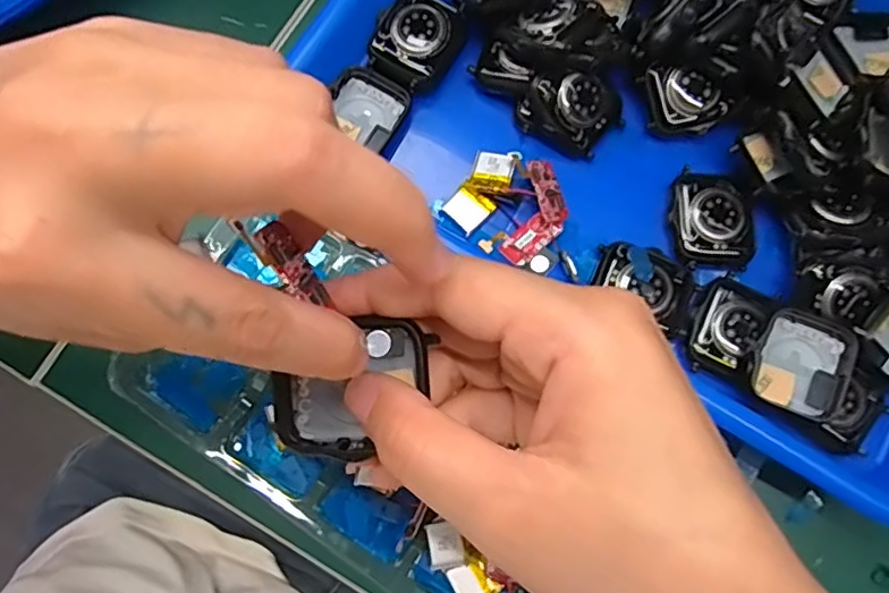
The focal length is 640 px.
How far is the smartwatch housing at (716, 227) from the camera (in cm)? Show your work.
Edge pixels: (710, 174), (710, 266)
Real span ≈ 4.1 cm
Apparent span = 266 - 174 = 92 px
Distance from the camera = focal length * real span / apparent span = 640 * 4.1 / 92 = 28.5 cm
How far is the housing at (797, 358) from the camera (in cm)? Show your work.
Edge pixels: (759, 344), (851, 381)
Real span ≈ 4.1 cm
Apparent span = sqrt((851 - 759)^2 + (381 - 344)^2) = 99 px
Distance from the camera = focal length * real span / apparent span = 640 * 4.1 / 99 = 26.5 cm
